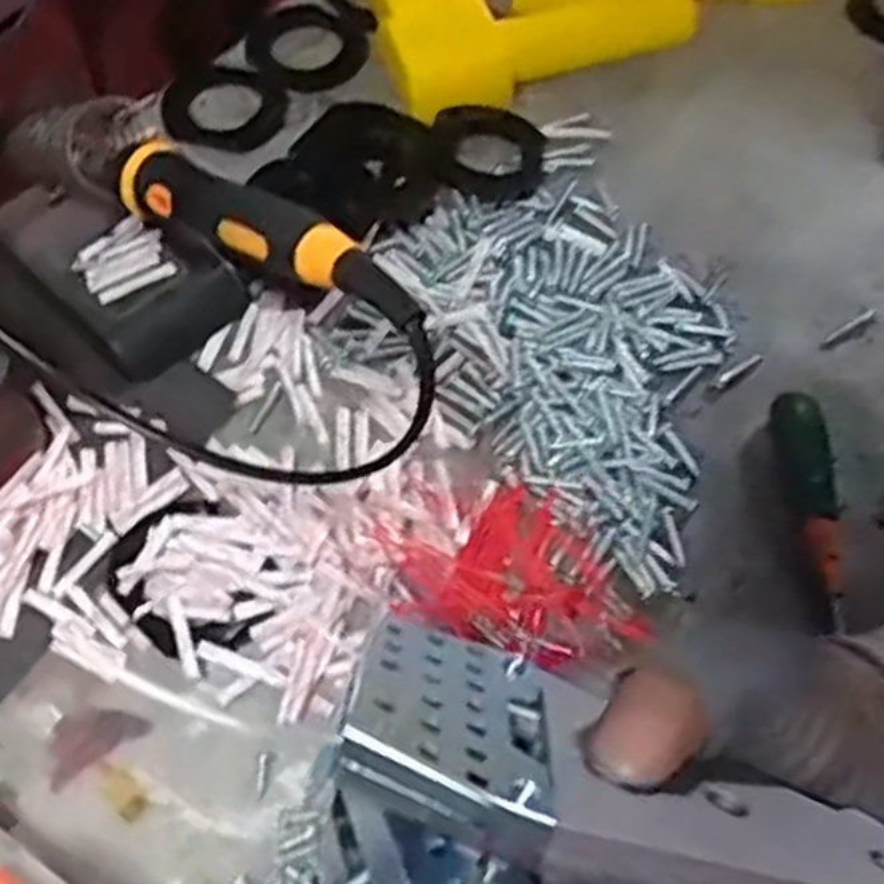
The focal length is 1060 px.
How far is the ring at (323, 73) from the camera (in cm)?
50.6
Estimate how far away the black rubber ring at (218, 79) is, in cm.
49.1
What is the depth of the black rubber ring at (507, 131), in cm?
45.8
